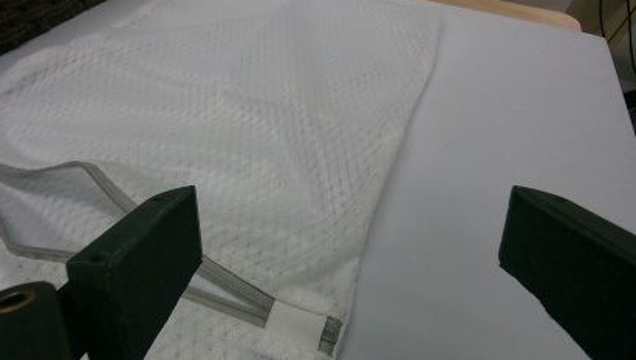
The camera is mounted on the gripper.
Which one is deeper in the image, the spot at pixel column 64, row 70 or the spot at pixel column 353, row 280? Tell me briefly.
the spot at pixel column 64, row 70
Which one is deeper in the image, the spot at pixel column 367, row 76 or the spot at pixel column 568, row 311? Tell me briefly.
the spot at pixel column 367, row 76
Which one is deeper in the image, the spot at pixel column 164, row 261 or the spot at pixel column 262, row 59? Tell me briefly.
the spot at pixel column 262, row 59
